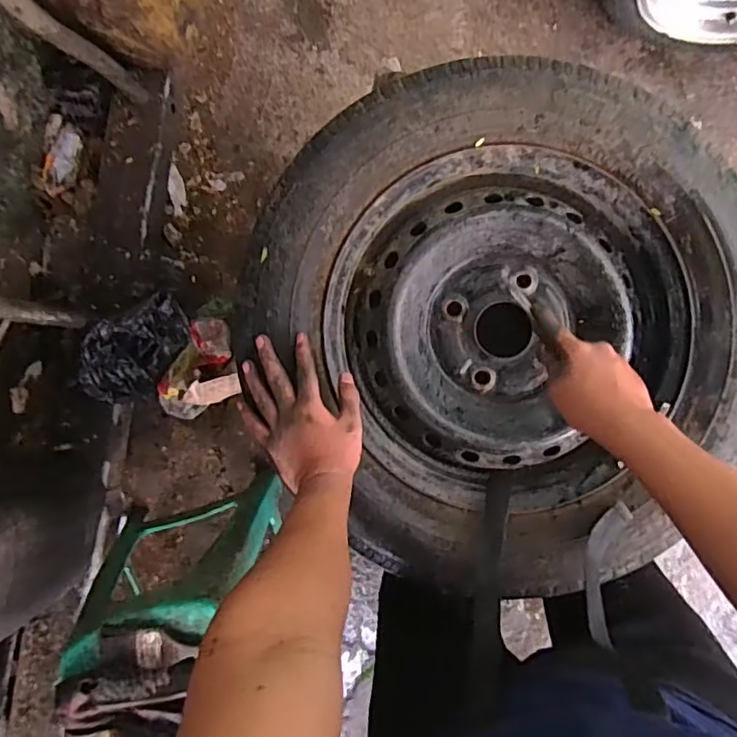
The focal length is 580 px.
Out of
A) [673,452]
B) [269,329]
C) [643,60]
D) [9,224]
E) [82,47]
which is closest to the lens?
[673,452]

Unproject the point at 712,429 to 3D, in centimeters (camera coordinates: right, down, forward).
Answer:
(34.8, 5.9, 58.9)

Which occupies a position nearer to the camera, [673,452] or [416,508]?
[673,452]

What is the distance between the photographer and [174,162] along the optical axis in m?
1.174

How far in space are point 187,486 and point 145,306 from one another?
43.0cm

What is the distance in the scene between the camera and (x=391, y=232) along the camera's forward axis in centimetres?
64.9

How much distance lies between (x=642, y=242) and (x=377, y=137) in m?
0.300

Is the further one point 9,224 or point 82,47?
point 9,224

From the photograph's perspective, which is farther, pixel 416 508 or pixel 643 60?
pixel 643 60

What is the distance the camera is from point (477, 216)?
58.8cm

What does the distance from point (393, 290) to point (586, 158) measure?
24.1 cm

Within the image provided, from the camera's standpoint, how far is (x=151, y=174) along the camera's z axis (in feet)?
3.576

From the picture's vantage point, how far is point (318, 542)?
17.77 inches

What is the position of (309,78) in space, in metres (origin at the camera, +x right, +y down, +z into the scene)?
(-0.126, -0.620, 1.193)

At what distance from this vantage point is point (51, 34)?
2.793 feet

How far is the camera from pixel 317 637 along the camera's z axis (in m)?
0.362

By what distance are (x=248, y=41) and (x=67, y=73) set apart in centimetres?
36.0

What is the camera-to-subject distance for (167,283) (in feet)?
3.524

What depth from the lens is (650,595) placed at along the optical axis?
685mm

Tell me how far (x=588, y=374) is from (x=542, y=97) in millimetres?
286

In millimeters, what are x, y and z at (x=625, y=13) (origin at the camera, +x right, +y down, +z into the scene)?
(522, -723, 1134)

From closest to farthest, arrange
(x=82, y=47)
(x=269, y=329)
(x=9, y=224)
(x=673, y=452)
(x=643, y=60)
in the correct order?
(x=673, y=452), (x=269, y=329), (x=82, y=47), (x=9, y=224), (x=643, y=60)

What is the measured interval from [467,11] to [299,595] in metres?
1.258
